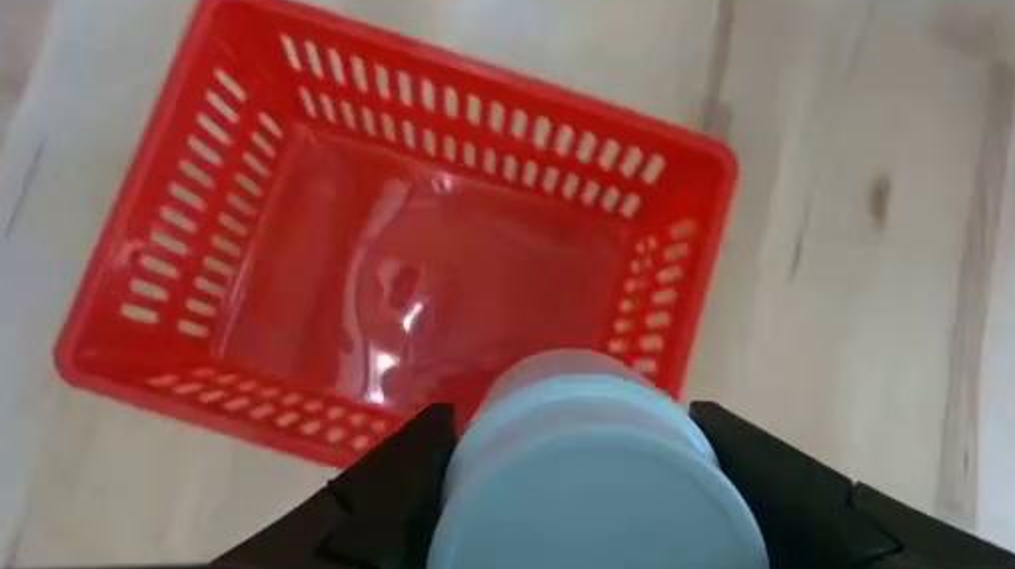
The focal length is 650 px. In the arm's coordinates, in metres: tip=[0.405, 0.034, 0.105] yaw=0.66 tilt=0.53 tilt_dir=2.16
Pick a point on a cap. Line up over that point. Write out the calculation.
Cap: at (600, 542)
Going straight down, the gripper lands at: (586, 439)
Gap right in the image ≈ -0.004 m
Gap up in the image ≈ -0.011 m
Image right, in the arm's axes = (cos(yaw), sin(yaw)) = (cos(0.66), sin(0.66)) = (0.790, 0.613)
Image up, in the arm's axes = (-sin(yaw), cos(yaw)) = (-0.613, 0.790)
Move = gap right · image right + gap up · image up = -0.004 · (0.790, 0.613) + (-0.011) · (-0.613, 0.790) = (0.004, -0.011) m
Target = tip + move = (0.405, 0.034) + (0.004, -0.011) = (0.409, 0.023) m
Length of the move = √(0.004² + (-0.011)²) = 0.012 m
Lined up before moving (within 0.02 m)? 0.012 < 0.02, so yes
